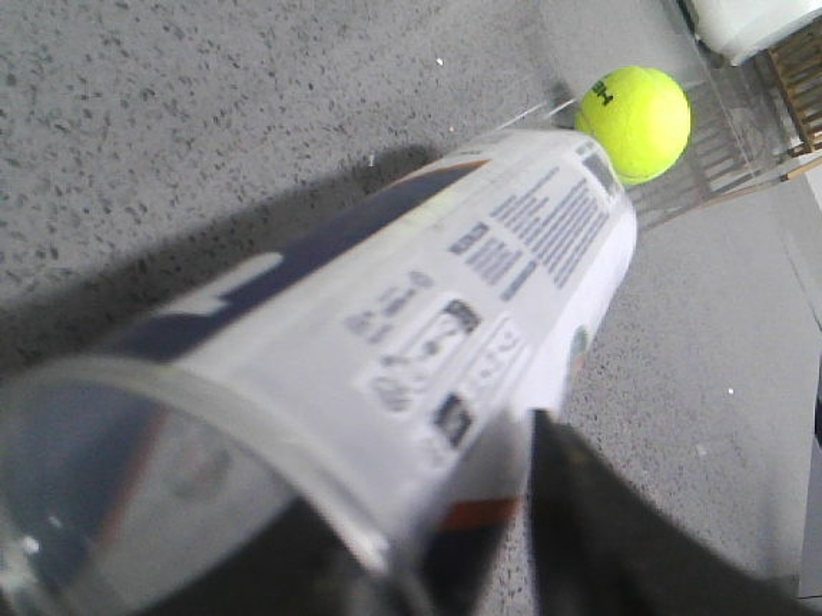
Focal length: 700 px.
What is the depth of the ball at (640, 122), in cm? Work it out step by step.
Real span ≈ 6.1 cm
Edge pixels: (603, 79), (674, 161)
Span in the image = √((674 - 603)² + (161 - 79)²) = 108 px
Depth = focal length · real span / span in the image = 700 · 6.1 / 108 = 39.5 cm
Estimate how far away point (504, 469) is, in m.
0.116
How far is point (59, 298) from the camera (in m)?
0.140
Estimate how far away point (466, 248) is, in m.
0.142
